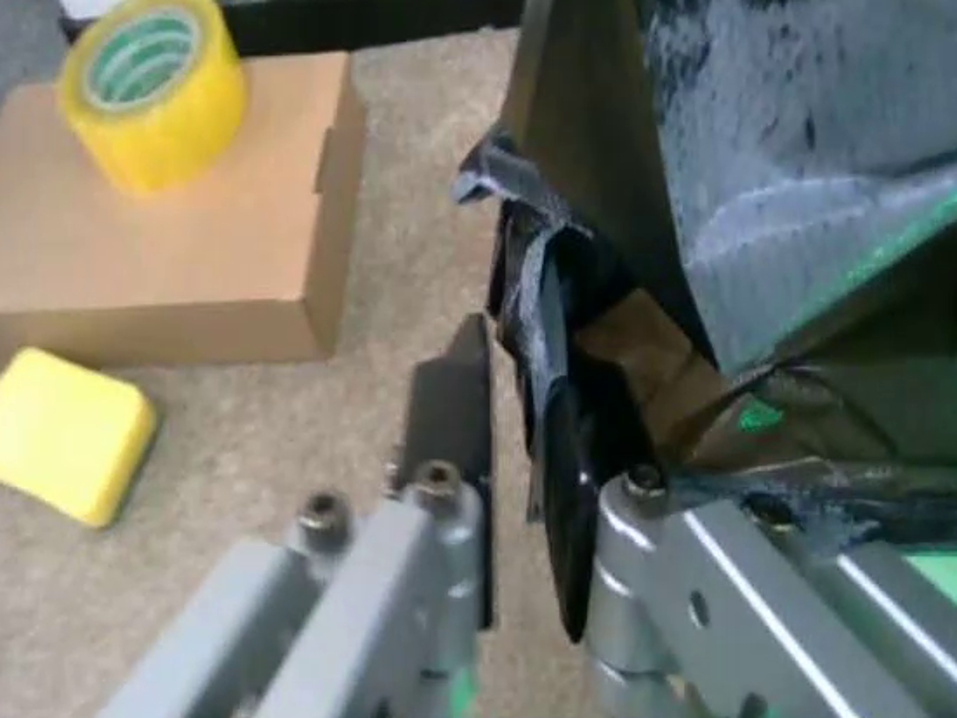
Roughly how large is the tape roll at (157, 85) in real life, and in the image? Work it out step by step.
Physical span ~ 12.6 cm
Endpoints: (107, 15), (211, 159)
Apparent span = sqrt((211 - 107)**2 + (159 - 15)**2) = 178 px
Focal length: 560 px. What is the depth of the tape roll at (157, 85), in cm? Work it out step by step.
Distance = focal length * physical span / apparent span = 560 * 12.6 / 178 = 39.6 cm
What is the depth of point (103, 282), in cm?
37.1
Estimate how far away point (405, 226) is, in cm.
43.6
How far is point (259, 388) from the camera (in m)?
0.387
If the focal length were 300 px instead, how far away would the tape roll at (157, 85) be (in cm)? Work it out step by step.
Distance = focal length * physical span / apparent span = 300 * 12.6 / 178 = 21.2 cm
